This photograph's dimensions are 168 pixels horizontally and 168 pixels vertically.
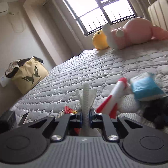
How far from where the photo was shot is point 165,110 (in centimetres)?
13.2

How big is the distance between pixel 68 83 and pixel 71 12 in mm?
2201

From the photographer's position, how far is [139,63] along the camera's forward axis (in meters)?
0.37

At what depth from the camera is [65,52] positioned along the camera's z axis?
230.3cm

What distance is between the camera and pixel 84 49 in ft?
7.59

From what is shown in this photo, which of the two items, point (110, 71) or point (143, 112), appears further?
point (110, 71)

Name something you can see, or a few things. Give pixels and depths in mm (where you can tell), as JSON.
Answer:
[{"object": "yellow plush", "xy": [99, 40], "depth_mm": 874}, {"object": "folded white mesh cloth", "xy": [86, 95]}, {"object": "yellow bag", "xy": [30, 75], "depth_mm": 1148}, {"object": "pink plush", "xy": [133, 32], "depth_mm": 525}]

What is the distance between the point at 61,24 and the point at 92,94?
8.233 feet

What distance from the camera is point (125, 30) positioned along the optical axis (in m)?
0.56

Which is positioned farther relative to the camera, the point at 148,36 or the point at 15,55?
the point at 15,55

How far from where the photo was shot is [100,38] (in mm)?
861

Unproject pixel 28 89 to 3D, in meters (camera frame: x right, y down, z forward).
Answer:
(-0.756, 0.068, 1.156)

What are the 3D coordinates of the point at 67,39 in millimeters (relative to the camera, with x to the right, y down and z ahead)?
(-416, -1130, 2237)

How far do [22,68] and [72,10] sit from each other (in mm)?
1904

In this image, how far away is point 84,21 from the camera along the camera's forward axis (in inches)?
78.02

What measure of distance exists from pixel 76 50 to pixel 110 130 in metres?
2.43

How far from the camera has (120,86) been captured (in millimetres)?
269

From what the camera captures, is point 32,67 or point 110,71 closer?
point 110,71
